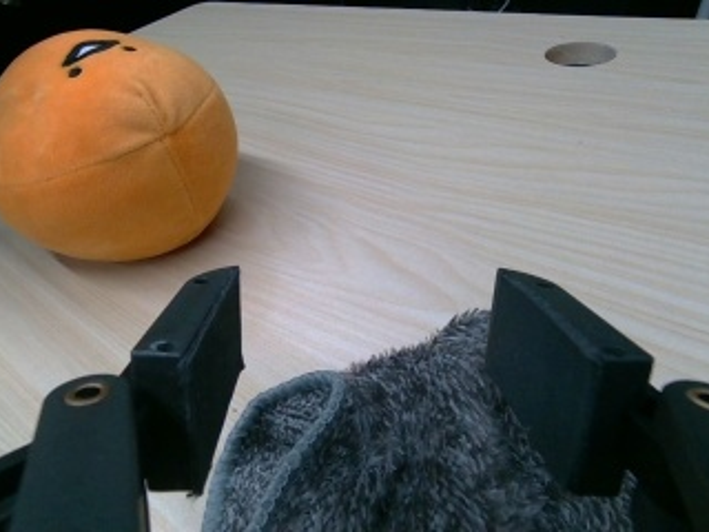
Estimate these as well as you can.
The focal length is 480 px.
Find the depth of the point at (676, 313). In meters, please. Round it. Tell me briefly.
From where the picture was taken, the point at (676, 313) is about 0.19 meters away.

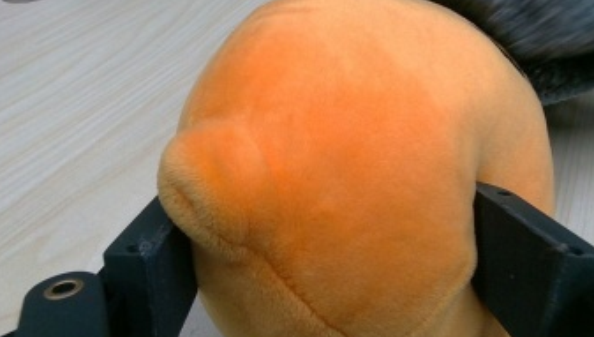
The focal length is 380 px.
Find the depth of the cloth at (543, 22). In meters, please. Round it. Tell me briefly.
From where the picture was taken, the cloth at (543, 22) is about 0.14 meters away.

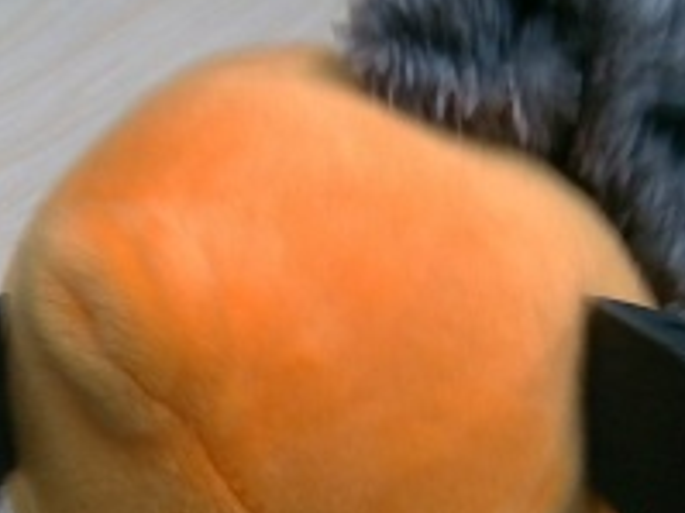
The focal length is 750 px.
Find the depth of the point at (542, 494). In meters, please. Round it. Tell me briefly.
From where the picture was taken, the point at (542, 494) is about 0.09 meters away.

